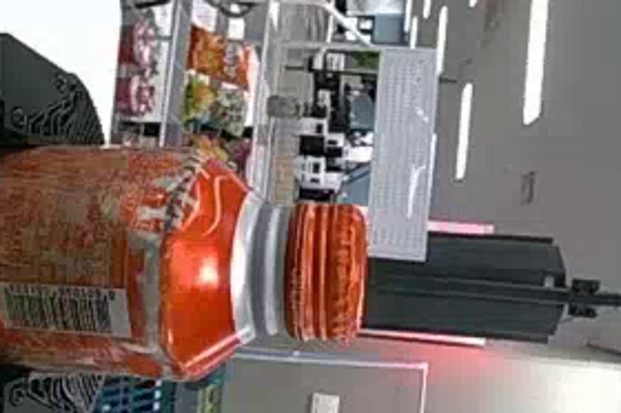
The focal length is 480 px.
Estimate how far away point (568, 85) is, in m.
3.500
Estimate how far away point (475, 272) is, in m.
1.498
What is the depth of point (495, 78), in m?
5.096
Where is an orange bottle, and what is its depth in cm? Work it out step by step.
Position in the image: (47, 254)
Endpoints: (119, 372), (124, 150)
Span in the image = √((124 - 119)² + (372 - 150)²) = 222 px
True span ≈ 6.2 cm
Depth = focal length · true span / span in the image = 480 · 6.2 / 222 = 13.4 cm
